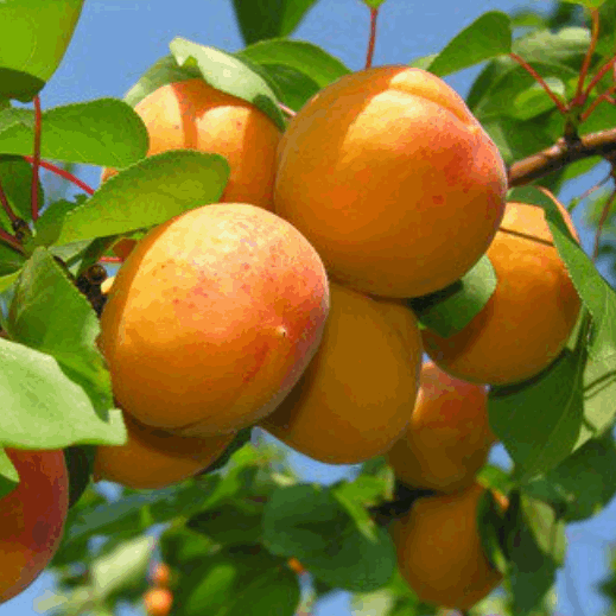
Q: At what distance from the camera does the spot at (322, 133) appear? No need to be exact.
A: 16in.
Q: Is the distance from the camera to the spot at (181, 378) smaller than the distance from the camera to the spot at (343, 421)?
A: Yes.
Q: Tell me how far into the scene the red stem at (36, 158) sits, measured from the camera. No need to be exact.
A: 15in.
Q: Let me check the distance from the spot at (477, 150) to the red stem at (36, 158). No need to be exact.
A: 4in.
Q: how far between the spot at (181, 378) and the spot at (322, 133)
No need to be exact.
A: 3in.
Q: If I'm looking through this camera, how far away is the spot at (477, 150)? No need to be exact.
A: 16in.
